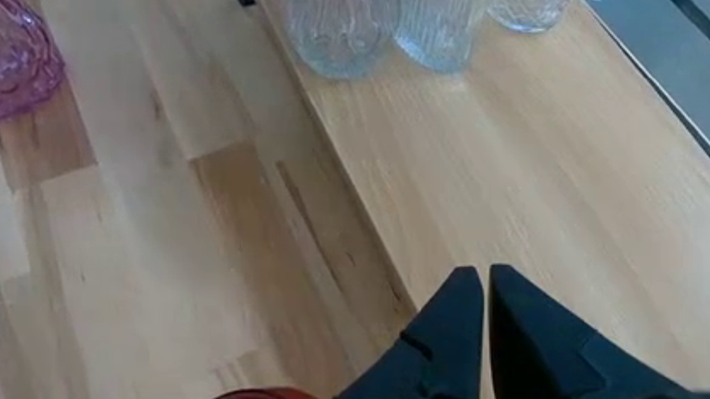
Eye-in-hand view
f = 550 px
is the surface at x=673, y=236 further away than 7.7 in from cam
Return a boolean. true
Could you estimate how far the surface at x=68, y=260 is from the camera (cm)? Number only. 30.2
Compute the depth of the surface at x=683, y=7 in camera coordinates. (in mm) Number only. 1646
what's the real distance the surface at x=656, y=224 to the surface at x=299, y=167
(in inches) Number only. 8.0
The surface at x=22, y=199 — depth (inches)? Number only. 12.5
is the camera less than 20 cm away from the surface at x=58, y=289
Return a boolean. false
